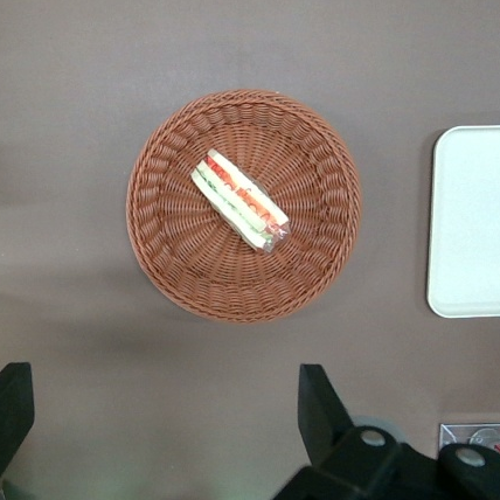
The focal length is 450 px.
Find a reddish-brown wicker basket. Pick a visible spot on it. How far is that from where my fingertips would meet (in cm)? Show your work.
Where the fingertips would meet: pixel (169, 370), depth: about 16.3 cm
Reddish-brown wicker basket: pixel (273, 137), depth: about 59.4 cm
Ahead = object depth - fingertip depth = 59.4 - 16.3 = 43.1 cm
Right of the fingertips: about 10.5 cm
Down from the fingertips: about -16.8 cm
Total distance = sqrt(ahead^2 + right^2 + down^2) = sqrt(43.1^2 + 10.5^2 + (-16.8)^2) = 47.4 cm
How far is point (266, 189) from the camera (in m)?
0.593
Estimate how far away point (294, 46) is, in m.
0.590
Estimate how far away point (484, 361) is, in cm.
65.5
